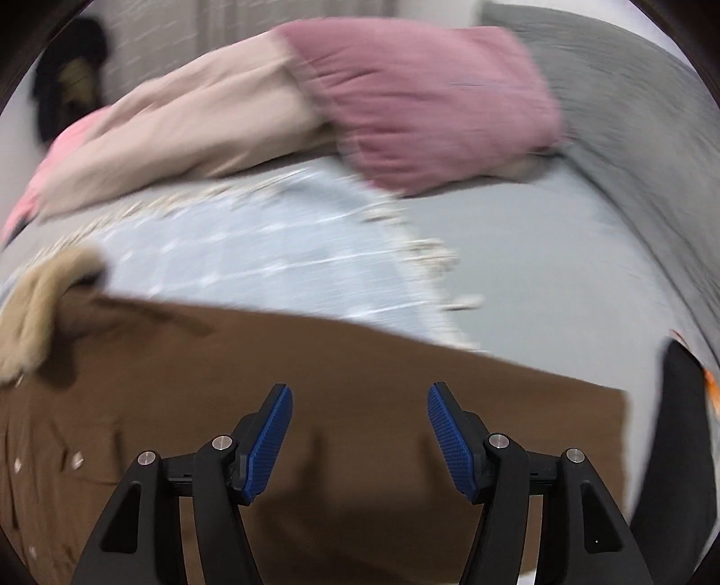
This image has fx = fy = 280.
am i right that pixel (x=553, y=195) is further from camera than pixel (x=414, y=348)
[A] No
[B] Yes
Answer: [B] Yes
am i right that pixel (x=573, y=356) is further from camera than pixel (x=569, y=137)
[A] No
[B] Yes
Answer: [A] No
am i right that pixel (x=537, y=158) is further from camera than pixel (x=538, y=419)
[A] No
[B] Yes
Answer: [B] Yes
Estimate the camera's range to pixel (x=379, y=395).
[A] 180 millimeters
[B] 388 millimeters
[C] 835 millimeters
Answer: [A] 180 millimeters
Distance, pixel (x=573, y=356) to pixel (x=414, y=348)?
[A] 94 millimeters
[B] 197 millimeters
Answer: [B] 197 millimeters
